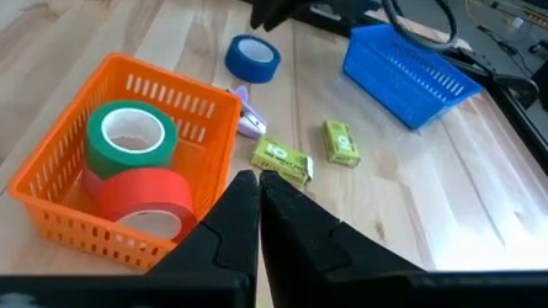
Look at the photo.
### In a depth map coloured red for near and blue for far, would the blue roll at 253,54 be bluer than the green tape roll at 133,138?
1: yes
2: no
1

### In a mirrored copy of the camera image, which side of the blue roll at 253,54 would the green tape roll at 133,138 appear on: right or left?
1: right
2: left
1

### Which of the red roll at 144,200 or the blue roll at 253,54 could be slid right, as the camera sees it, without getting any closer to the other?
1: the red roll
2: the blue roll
2

